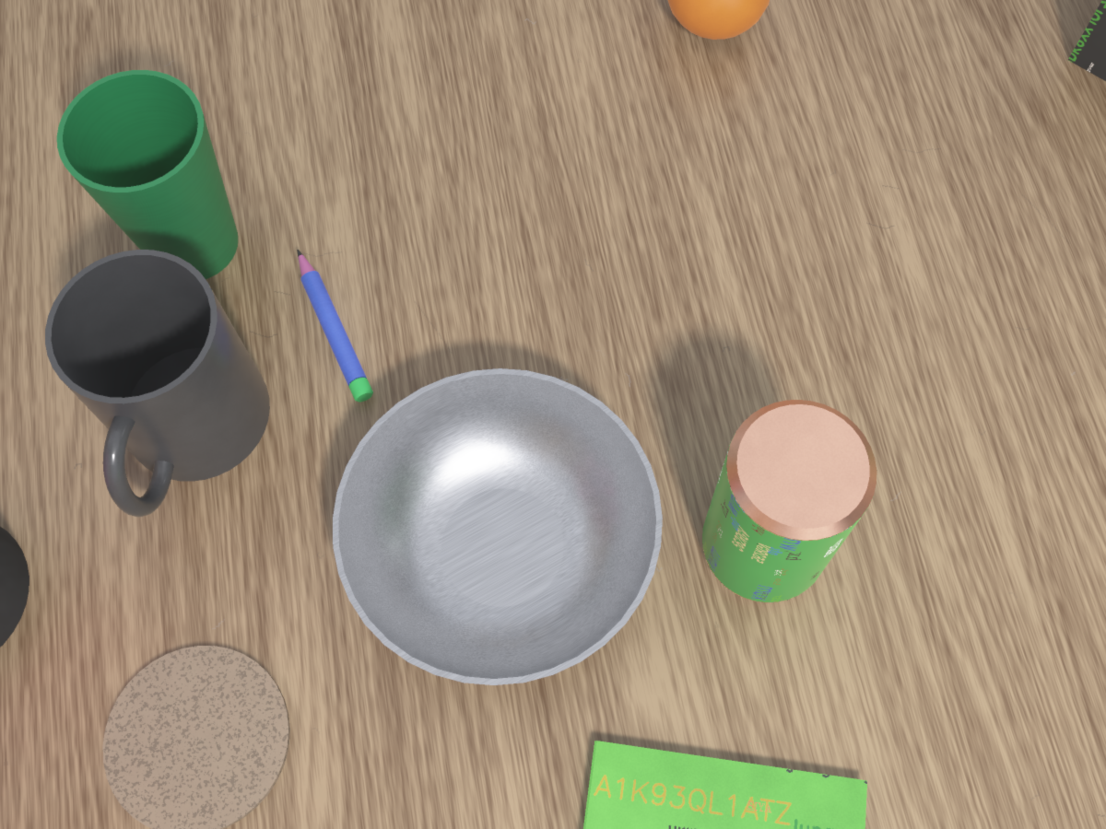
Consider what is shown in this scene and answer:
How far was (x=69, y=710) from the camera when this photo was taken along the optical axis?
0.626 meters

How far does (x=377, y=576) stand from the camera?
626mm

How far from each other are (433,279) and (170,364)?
0.156 metres

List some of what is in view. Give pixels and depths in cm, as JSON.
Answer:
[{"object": "bowl", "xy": [497, 527], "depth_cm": 65.5}, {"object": "can", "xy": [786, 499], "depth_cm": 53.5}]

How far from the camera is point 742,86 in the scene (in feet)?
2.510

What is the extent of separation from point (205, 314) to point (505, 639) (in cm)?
23.3

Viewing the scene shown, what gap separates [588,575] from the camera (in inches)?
25.21

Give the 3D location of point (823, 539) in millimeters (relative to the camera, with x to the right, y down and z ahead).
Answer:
(117, 54, 533)

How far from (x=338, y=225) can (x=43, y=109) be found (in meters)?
0.208

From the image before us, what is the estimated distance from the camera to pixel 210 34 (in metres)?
0.787

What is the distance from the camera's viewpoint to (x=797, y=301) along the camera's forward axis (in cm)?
70.8

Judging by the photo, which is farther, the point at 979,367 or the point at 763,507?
the point at 979,367

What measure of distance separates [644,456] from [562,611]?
0.092m

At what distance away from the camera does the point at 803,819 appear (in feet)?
1.940

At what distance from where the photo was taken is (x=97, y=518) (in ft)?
2.182

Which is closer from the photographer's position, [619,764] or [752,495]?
[752,495]

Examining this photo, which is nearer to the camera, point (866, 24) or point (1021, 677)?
point (1021, 677)

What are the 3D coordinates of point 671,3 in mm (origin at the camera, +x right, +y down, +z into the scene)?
(72, -252, 754)
